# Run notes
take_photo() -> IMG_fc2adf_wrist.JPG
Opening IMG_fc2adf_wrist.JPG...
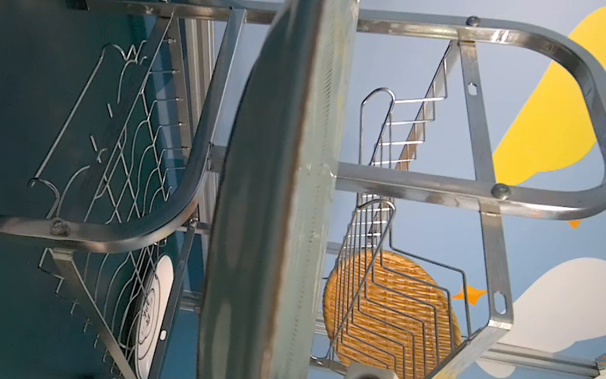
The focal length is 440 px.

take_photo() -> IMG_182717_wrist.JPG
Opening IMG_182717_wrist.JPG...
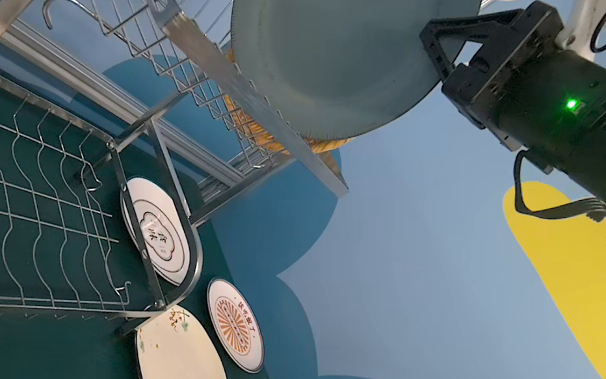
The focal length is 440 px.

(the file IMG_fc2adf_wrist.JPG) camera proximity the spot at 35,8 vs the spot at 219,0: The spot at 35,8.
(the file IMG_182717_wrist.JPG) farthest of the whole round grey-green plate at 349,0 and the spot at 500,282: The spot at 500,282.
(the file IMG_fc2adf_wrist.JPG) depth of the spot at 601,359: 101.6 cm.
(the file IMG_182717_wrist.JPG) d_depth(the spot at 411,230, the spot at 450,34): 49.8 cm.
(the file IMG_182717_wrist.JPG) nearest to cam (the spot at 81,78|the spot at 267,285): The spot at 81,78.
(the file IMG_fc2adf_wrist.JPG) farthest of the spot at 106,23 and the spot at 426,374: The spot at 106,23.
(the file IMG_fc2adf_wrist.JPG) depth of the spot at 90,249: 20.9 cm.
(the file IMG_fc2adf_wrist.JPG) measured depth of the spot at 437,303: 34.6 cm.
